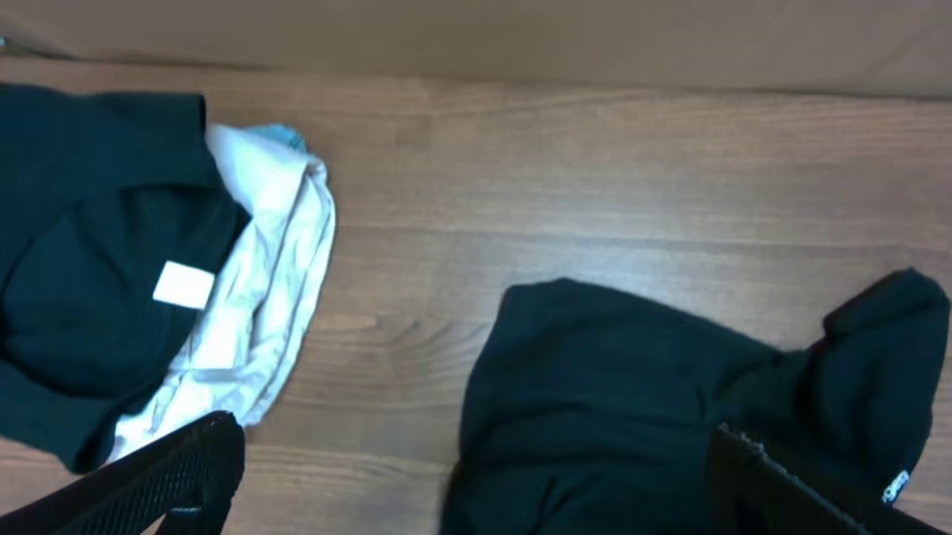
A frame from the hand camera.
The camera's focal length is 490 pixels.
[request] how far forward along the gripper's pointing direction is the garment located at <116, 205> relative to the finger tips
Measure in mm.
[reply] 256 millimeters
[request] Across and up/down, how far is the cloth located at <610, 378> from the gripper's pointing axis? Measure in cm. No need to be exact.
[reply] 12 centimeters right / 20 centimeters down
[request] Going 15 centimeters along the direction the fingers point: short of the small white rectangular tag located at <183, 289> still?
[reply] Yes
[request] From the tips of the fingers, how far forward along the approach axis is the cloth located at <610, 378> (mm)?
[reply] 270 millimeters
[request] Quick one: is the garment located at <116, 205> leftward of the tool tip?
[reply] Yes
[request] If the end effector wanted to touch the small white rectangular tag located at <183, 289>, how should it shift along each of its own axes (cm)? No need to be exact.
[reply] 21 centimeters left / 9 centimeters down / 23 centimeters forward
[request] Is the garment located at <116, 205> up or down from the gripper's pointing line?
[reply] Down
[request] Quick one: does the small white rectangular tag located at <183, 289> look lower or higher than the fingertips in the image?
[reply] Higher
